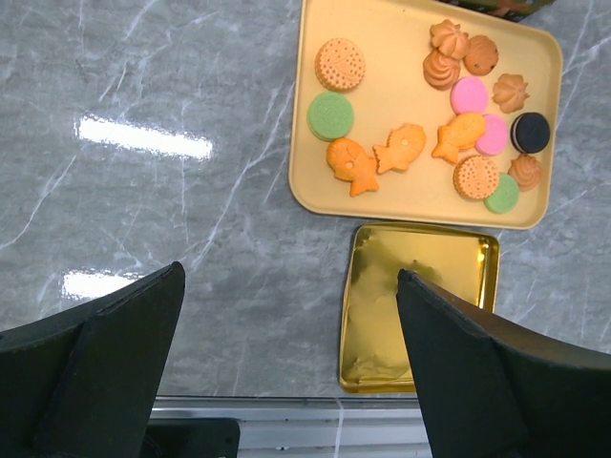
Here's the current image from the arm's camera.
Question: To get the tan cookie at column 340, row 59 sliding toward the pink disc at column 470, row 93, which side of it do I hit, left or right, camera view?
[A] left
[B] right
Answer: [A] left

Question: Measuring horizontal pixel position from the image's left edge, is the tan cookie at column 340, row 59 nearer to that edge than the pink disc?
[A] yes
[B] no
Answer: [A] yes

Question: In OpenGL-style texture coordinates with v = 0 at the bottom of the image, which has the greater v, the black cookie at column 531, row 133 or the tan cookie at column 340, row 59?
[A] the tan cookie
[B] the black cookie
Answer: [A] the tan cookie

Question: If I flick the black cookie at column 531, row 133 sideways toward whichever left-or-right border of the image is closest, does it go right or left?
[A] left
[B] right
Answer: [B] right

Question: Would the black cookie at column 531, row 133 be in the half of this photo touching the neighbouring image if the neighbour went on the right?
[A] yes
[B] no
Answer: [A] yes

